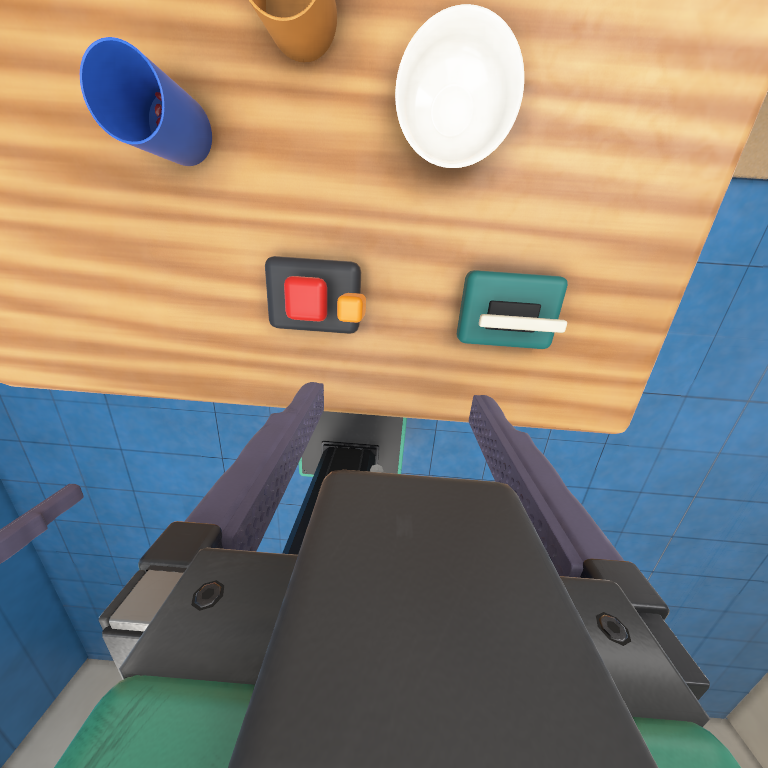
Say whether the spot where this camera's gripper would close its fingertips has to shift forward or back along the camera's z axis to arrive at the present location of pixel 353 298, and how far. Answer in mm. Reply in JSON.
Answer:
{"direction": "forward", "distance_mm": 133}

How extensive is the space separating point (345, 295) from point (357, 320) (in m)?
0.027

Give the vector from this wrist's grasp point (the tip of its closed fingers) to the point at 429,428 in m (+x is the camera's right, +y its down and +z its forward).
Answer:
(0.196, 0.189, 1.188)

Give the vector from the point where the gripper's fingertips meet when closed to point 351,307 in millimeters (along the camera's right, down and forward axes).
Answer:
(-40, -86, 134)

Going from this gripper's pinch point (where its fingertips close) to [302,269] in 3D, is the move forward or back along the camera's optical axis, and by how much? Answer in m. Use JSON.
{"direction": "forward", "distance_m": 0.200}

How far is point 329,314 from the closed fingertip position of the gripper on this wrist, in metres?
0.251

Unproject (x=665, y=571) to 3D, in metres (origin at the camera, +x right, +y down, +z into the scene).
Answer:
(1.491, 0.993, 1.608)

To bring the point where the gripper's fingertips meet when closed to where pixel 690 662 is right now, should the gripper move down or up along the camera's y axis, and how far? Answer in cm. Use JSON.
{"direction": "down", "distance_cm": 4.1}

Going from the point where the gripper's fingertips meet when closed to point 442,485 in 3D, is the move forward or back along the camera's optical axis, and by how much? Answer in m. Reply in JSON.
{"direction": "back", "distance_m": 0.121}

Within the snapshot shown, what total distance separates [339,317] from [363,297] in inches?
1.41

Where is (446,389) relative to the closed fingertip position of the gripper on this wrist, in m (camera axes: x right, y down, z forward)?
(0.085, -0.002, 0.279)

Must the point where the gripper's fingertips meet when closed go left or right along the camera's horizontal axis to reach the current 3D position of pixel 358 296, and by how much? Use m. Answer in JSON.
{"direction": "left", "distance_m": 0.033}

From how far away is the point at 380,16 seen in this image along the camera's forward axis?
303 millimetres

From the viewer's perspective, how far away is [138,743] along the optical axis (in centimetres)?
3.5

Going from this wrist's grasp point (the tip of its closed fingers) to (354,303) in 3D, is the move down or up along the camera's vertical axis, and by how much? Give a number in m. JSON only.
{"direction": "up", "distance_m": 0.090}

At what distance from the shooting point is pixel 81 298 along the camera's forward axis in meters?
0.421

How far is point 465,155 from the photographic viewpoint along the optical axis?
327 millimetres

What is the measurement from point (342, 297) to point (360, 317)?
0.026 metres

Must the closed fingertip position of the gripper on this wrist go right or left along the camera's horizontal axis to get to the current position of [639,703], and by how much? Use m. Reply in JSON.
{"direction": "right", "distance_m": 0.028}

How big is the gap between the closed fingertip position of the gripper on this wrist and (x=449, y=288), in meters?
0.275
